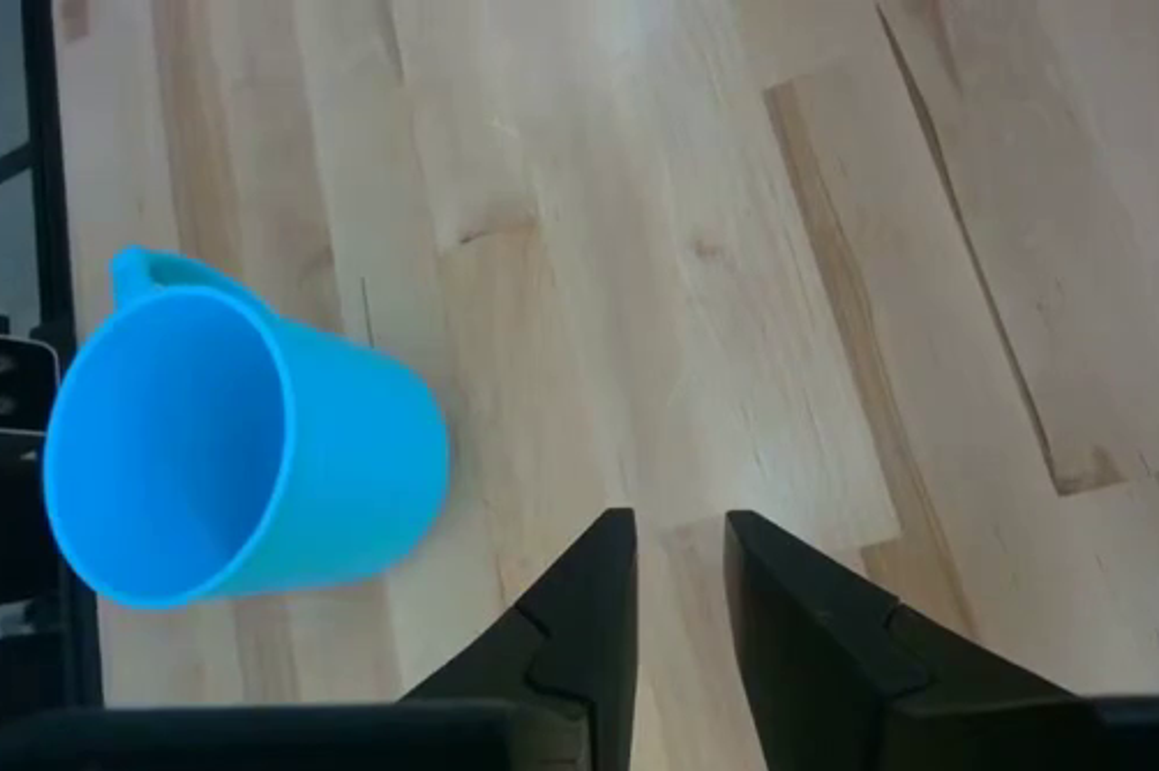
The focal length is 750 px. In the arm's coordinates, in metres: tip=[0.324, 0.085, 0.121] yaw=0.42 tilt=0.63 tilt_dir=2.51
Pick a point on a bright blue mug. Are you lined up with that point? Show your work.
Bright blue mug: pixel (248, 462)
Spot straight below the gripper: (807, 545)
Error right in the picture ≈ -0.187 m
Error up in the picture ≈ 0.028 m
Picture right, in the arm's axes = (cos(yaw), sin(yaw)) = (cos(0.42), sin(0.42)) = (0.913, 0.408)
Picture up, in the arm's axes = (-sin(yaw), cos(yaw)) = (-0.408, 0.913)
Move = error right × picture right + error up × picture up = -0.187 × (0.913, 0.408) + 0.028 × (-0.408, 0.913) = (-0.182, -0.051) m
New position = tip + move = (0.324, 0.085) + (-0.182, -0.051) = (0.142, 0.034) m
Distance to move = √((-0.182)² + (-0.051)²) = 0.189 m
Lined up (within 0.02 m)? 0.189 ≥ 0.02, so no
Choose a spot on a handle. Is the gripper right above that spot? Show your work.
Handle: pixel (146, 268)
Spot straight below the gripper: (807, 545)
Error right in the picture ≈ -0.184 m
Error up in the picture ≈ 0.081 m
Picture right, in the arm's axes = (cos(yaw), sin(yaw)) = (cos(0.42), sin(0.42)) = (0.913, 0.408)
Picture up, in the arm's axes = (-sin(yaw), cos(yaw)) = (-0.408, 0.913)
Move = error right × picture right + error up × picture up = -0.184 × (0.913, 0.408) + 0.081 × (-0.408, 0.913) = (-0.201, -0.001) m
New position = tip + move = (0.324, 0.085) + (-0.201, -0.001) = (0.123, 0.084) m
Distance to move = √((-0.201)² + (-0.001)²) = 0.201 m
Lined up (within 0.02 m)? 0.201 ≥ 0.02, so no
